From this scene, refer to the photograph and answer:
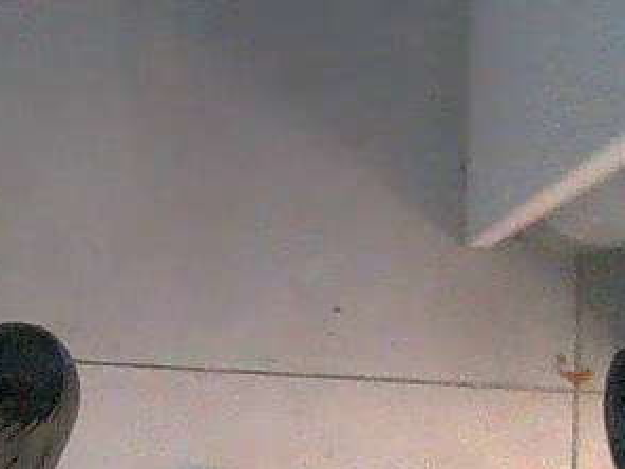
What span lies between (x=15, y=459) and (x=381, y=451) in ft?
1.95

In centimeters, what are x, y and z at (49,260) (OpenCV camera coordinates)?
(-21.3, 2.1, 67.8)

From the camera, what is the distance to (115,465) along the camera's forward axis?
2.146 feet

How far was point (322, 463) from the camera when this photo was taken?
25.71 inches

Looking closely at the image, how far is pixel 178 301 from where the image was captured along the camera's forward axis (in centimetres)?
67.0

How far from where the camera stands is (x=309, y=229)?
26.66 inches

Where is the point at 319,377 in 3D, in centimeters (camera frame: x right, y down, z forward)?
(0.5, 11.1, 66.2)

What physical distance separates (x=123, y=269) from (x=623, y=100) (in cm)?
45.1

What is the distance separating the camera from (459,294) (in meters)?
0.67

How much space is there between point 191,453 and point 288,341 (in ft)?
0.38

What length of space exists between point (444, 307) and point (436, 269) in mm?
30

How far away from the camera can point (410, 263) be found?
676 mm

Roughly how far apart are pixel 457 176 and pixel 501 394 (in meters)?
0.17

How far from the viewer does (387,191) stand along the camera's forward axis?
684 mm

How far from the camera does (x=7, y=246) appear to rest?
68.2 centimetres

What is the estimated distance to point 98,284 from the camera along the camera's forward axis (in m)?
0.67

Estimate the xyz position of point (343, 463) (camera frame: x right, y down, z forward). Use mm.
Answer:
(23, 177, 653)
